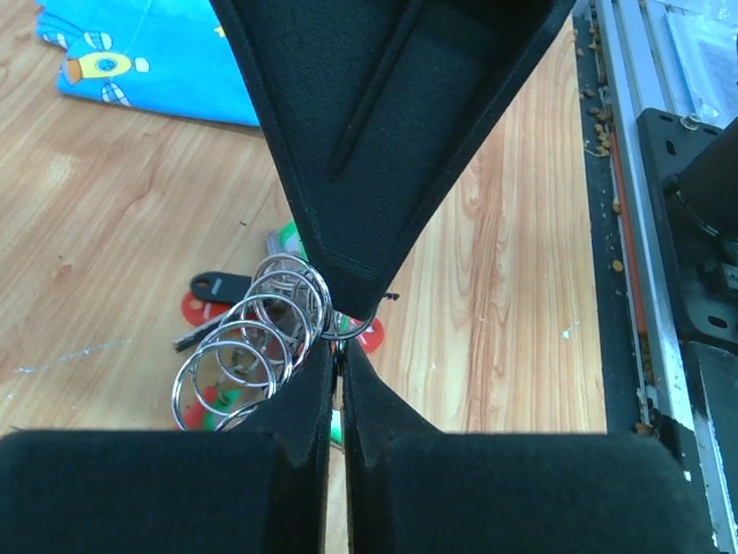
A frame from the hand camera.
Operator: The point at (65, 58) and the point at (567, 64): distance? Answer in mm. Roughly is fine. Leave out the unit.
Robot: 367
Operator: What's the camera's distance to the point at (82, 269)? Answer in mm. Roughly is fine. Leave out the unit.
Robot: 221
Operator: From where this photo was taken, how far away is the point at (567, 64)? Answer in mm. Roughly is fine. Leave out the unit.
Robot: 414
